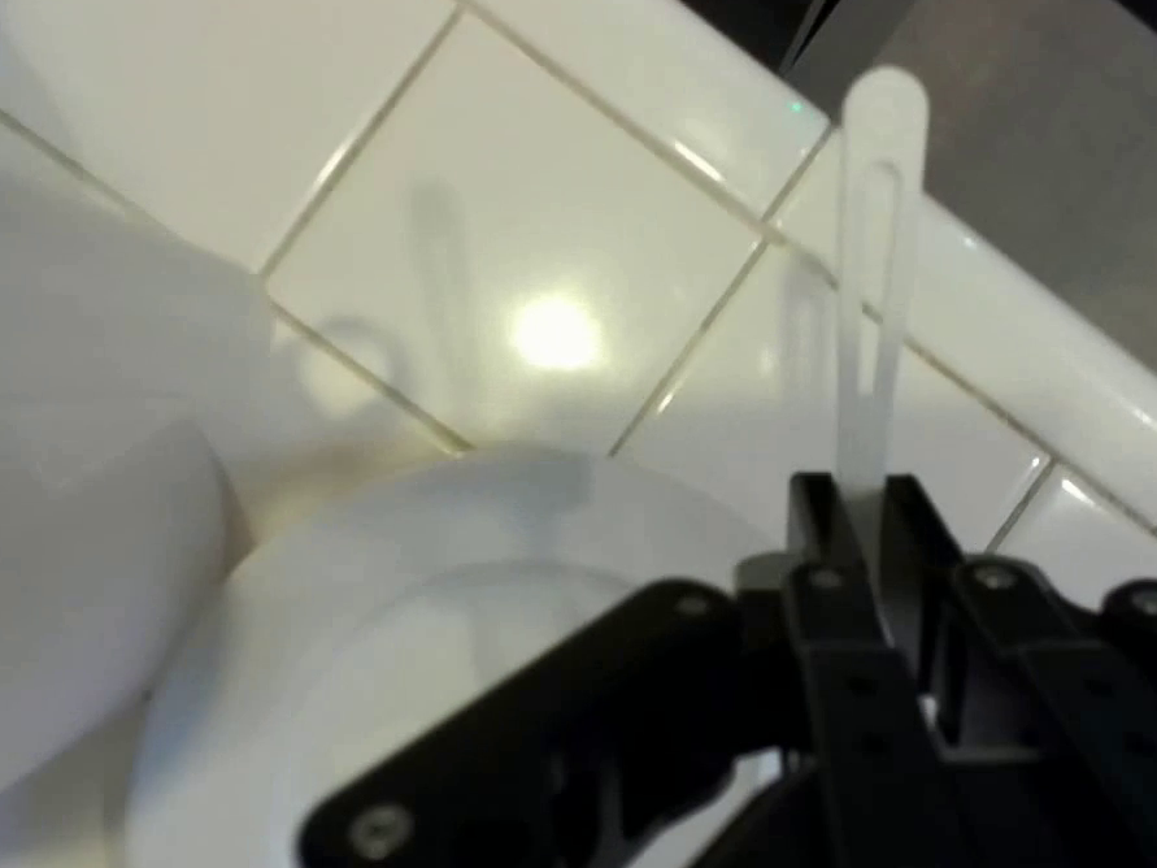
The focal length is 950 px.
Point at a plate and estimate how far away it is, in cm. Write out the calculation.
Pixel: (434, 581)
Endpoints: (124, 833), (631, 466)
Size in pixels = √((631 - 124)² + (833 - 466)²) = 626 px
Real size ≈ 17.3 cm
Distance = focal length × real size / size in pixels = 950 × 17.3 / 626 = 26.3 cm
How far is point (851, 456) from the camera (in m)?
0.169
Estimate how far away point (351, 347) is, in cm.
28.1
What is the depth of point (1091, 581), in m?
0.294
